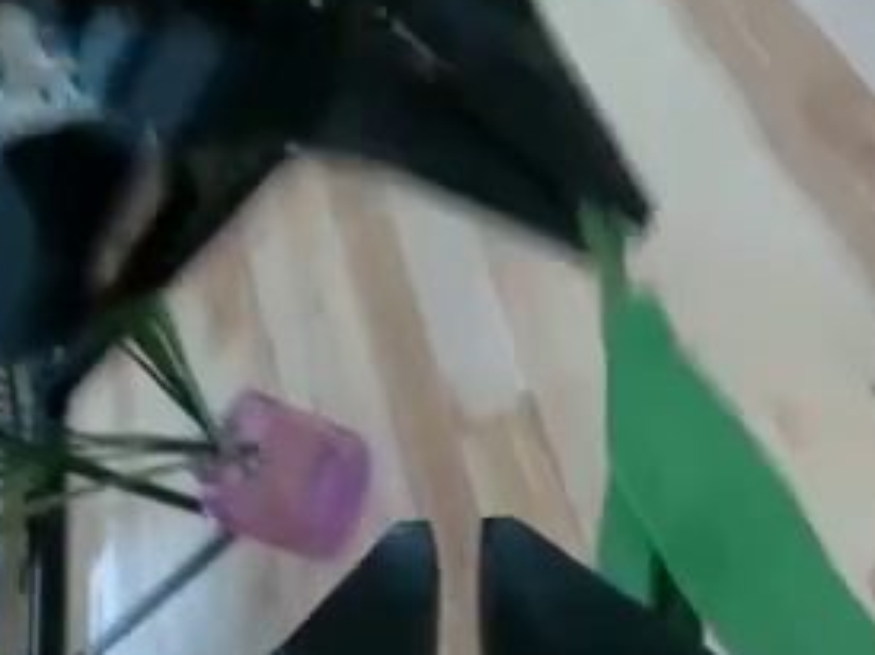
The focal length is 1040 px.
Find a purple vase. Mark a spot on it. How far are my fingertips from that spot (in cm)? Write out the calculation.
Where the fingertips would meet: pixel (463, 566), depth ≈ 11.0 cm
Purple vase: pixel (285, 493), depth ≈ 49.7 cm
Forward = object depth - fingertip depth = 49.7 - 11.0 = 38.7 cm
Right of the fingertips ≈ -4.9 cm
Down from the fingertips ≈ 3.3 cm
Straight-line distance = √(forward² + right² + down²) = √(38.7² + (-4.9)² + 3.3²) = 39.1 cm
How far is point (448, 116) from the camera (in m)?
0.176
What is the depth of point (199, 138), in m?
0.176
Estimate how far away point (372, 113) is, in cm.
17.6
